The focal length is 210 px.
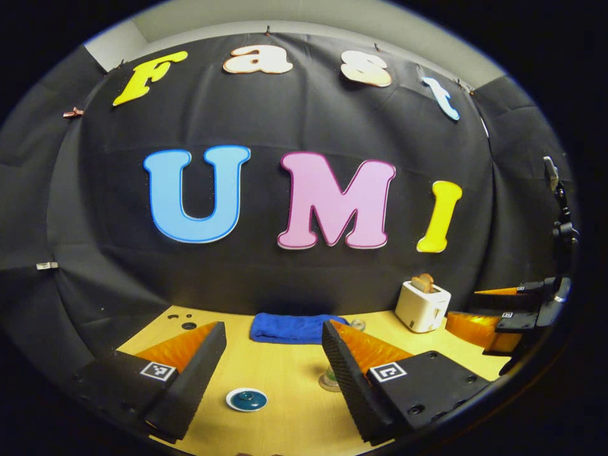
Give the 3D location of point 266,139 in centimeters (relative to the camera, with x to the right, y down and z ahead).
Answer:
(-9.8, -28.8, 52.3)

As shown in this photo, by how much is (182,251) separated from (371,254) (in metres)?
0.603

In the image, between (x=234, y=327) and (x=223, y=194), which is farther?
(x=234, y=327)

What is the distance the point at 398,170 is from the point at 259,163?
1.418ft

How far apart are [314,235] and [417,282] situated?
1.396 ft

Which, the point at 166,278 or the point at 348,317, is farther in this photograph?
the point at 348,317

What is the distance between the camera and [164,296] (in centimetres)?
59.0

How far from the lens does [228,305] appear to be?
63.3 centimetres

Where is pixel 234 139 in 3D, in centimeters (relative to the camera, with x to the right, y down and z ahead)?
(-19.1, -29.3, 51.0)

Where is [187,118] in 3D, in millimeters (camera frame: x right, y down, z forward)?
(-345, -399, 471)

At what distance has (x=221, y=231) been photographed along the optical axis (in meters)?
0.545

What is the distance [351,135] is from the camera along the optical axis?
1.810 ft

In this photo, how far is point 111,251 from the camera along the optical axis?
1.603 feet

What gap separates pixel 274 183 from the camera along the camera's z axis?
0.549 metres

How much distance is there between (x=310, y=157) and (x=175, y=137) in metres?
0.421

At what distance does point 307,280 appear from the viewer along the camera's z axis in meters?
0.625

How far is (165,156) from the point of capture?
0.476 metres

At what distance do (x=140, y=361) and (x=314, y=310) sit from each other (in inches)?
26.71

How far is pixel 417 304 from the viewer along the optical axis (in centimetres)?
55.9

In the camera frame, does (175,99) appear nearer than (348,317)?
Yes

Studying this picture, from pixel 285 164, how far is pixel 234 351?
62.8 cm
